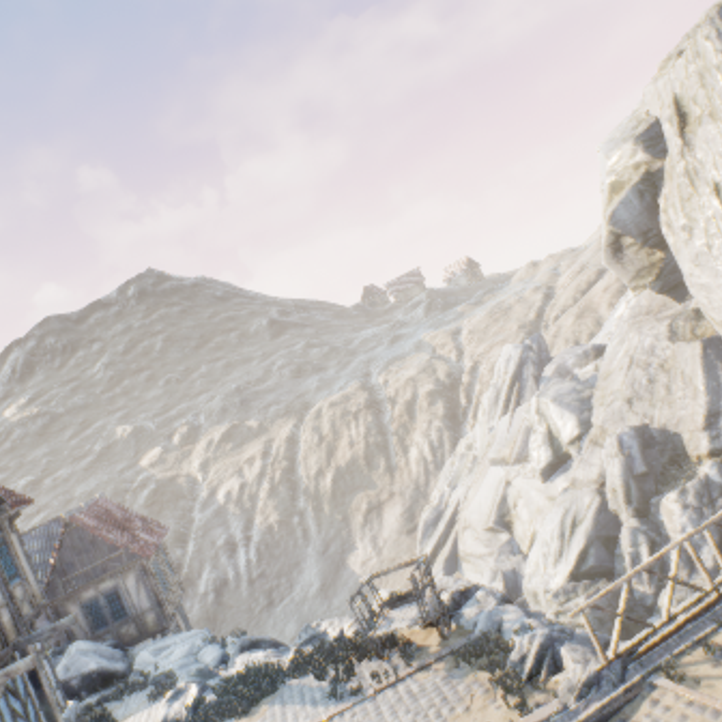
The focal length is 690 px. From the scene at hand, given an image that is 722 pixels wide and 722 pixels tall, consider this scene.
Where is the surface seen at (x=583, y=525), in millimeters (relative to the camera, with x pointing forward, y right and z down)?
(34772, 10571, 7846)

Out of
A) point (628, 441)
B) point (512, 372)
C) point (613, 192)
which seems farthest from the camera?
point (512, 372)

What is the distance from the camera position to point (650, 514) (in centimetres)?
3274

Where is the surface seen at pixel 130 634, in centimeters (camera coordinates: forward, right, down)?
(2825, -964, 1126)

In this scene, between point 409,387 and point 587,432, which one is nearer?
point 587,432

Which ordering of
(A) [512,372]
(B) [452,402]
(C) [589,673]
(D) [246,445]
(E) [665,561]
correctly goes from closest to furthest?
(C) [589,673] → (E) [665,561] → (A) [512,372] → (B) [452,402] → (D) [246,445]

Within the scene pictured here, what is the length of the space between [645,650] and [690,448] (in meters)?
21.6

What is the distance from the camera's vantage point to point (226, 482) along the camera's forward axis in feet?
222

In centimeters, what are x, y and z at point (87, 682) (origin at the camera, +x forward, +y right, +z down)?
(2349, -951, 1101)

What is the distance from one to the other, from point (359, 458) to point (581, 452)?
27.0m

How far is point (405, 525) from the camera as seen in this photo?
52.3 metres

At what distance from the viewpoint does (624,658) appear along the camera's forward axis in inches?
482

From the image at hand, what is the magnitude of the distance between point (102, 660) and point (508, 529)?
24.9 meters

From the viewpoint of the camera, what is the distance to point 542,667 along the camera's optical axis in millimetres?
13457

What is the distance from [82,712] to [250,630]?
96.2 ft

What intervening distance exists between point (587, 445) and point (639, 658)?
26372 mm

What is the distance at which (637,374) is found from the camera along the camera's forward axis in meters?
36.3

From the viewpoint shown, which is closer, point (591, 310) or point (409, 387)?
point (591, 310)

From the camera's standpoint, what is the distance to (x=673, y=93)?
3096cm

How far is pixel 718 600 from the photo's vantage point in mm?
13043

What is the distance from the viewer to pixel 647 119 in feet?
114

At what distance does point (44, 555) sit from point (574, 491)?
2628 centimetres

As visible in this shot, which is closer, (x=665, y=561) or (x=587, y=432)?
(x=665, y=561)
